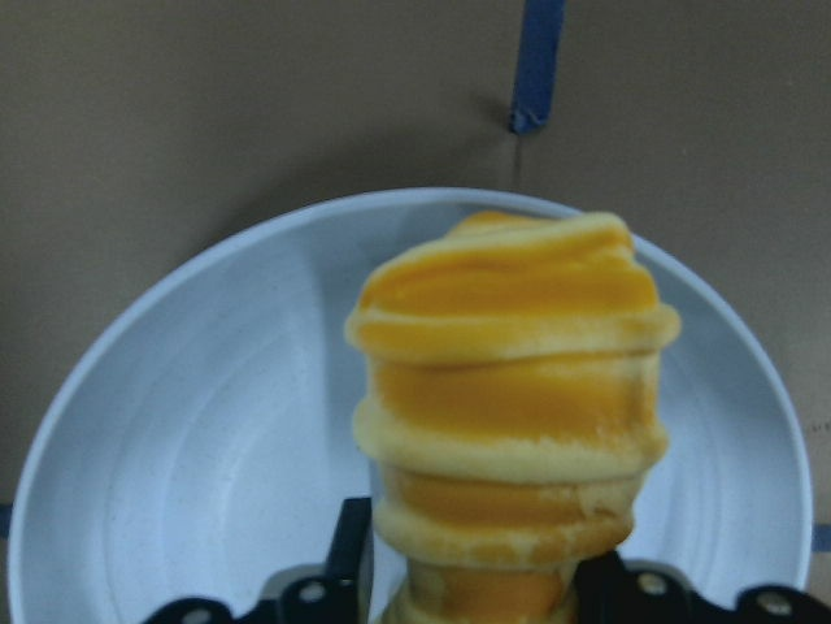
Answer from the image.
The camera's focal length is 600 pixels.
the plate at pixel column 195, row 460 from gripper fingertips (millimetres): 73
